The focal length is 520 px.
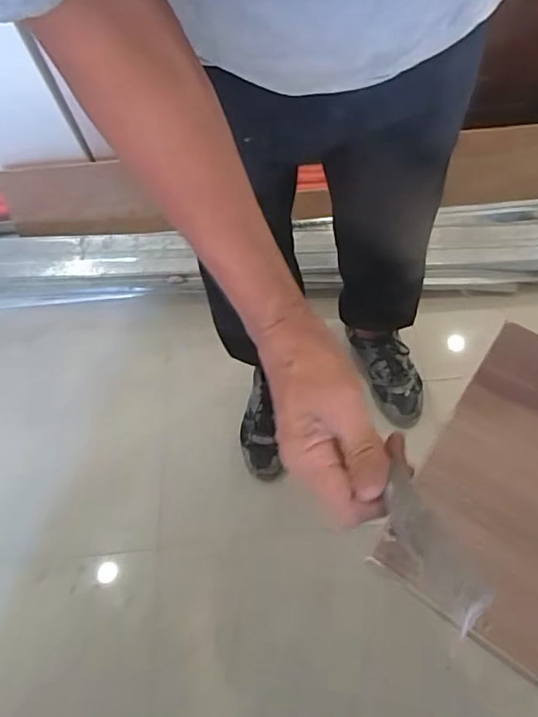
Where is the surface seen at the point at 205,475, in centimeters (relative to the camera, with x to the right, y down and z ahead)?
(-13.3, 24.9, 114.2)

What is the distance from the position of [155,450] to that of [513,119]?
1.18 m

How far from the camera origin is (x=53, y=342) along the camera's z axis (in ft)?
4.37

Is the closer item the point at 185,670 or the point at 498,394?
the point at 498,394

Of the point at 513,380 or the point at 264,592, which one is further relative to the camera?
the point at 264,592

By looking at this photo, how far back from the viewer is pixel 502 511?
0.27 metres

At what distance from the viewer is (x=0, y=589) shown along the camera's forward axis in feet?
3.72

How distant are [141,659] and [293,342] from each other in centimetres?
91.0

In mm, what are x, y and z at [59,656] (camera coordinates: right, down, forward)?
(-385, 551, 1035)

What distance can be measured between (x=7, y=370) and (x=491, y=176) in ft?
4.26

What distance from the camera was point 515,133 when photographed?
1.24 meters

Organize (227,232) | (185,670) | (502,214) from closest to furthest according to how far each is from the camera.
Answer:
1. (227,232)
2. (185,670)
3. (502,214)

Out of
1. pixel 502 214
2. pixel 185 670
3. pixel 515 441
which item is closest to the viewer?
pixel 515 441

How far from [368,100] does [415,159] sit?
0.440ft

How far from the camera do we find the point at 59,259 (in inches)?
49.14

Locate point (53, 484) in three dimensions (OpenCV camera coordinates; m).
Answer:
(-0.471, 0.276, 1.212)

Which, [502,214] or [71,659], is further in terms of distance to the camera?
[502,214]

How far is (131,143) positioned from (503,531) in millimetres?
307

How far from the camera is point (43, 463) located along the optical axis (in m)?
1.24

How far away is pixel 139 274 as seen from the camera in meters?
1.23

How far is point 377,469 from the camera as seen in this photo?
29.6 cm

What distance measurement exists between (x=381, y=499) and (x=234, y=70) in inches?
15.38

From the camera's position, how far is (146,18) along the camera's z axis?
0.31m
